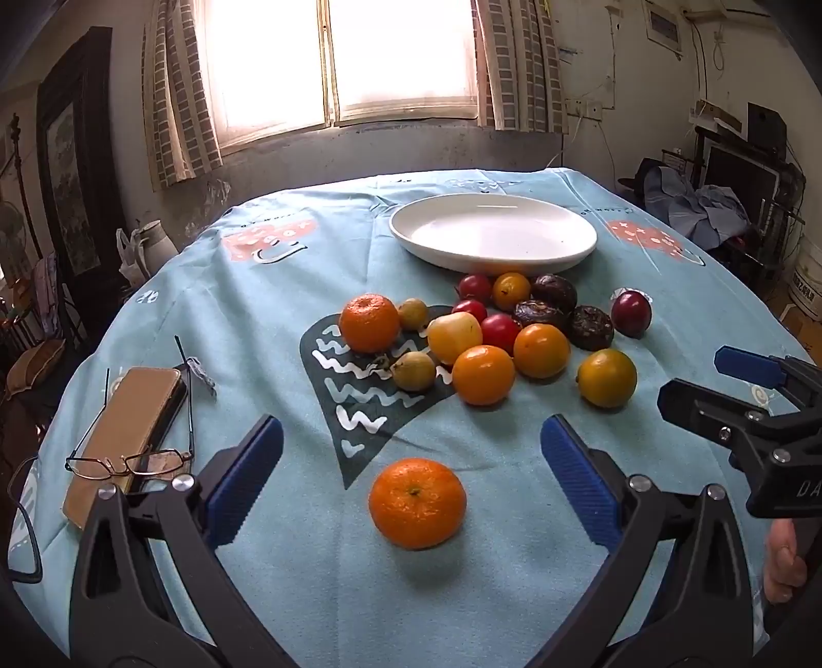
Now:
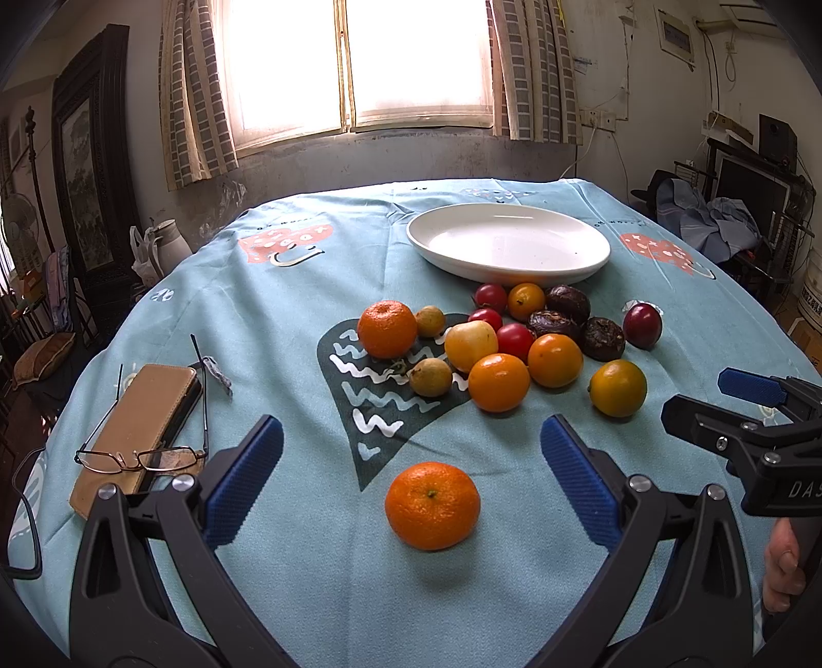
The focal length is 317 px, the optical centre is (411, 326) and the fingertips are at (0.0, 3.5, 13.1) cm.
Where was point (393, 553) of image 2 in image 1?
[380, 552]
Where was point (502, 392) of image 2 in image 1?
[487, 384]
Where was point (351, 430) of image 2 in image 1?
[334, 428]
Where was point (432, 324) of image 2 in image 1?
[415, 317]
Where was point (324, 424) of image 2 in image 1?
[307, 422]
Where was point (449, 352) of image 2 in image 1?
[433, 345]
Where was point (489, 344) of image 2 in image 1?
[473, 335]
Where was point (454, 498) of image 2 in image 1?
[438, 495]
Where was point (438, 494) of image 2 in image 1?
[421, 491]
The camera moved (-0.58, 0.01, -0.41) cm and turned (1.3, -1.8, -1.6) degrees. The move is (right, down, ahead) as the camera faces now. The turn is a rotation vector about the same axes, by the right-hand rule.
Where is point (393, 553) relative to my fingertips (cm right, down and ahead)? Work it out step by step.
Same point in image 1: (380, 552)
Lens distortion: too large to triangulate
Depth by eye ≈ 12.5 cm
Right of the camera ≈ -0.8 cm
Down from the camera ≈ 11.1 cm
From the fingertips = (right, down, depth) - fingertips = (-0.8, 11.1, 12.5) - (0.0, 3.5, 13.1) = (-0.8, 7.6, -0.6) cm
Is that point where the fingertips would close? no
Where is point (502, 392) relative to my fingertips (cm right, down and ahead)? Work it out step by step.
Same point in image 1: (487, 384)
Lens distortion: small
Without the rotation = (487, 384) rotated by (-1.3, 1.8, 1.6) degrees = (496, 394)
Shift in x = 496 - 502 = -6 px, too small to triangulate
Depth by eye ≈ 18.2 cm
Right of the camera ≈ 5.5 cm
Down from the camera ≈ 4.0 cm
From the fingertips = (right, down, depth) - fingertips = (5.5, 4.0, 18.2) - (0.0, 3.5, 13.1) = (5.5, 0.5, 5.1) cm
Is that point where the fingertips would close? no
